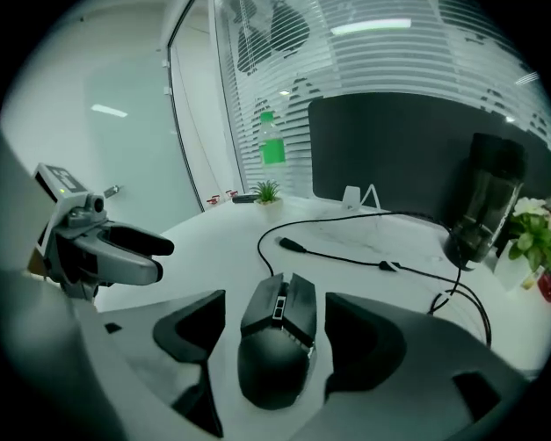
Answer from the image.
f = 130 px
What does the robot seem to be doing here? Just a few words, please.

Grasping a computer mouse

What depth would a depth sensor at the camera report for the mouse at (278, 347) (metres)? Use a full sentence.

The depth of the mouse at (278, 347) is 0.063 meters.

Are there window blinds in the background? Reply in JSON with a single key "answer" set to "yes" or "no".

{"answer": "yes"}

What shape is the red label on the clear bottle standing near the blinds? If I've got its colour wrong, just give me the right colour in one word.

Green

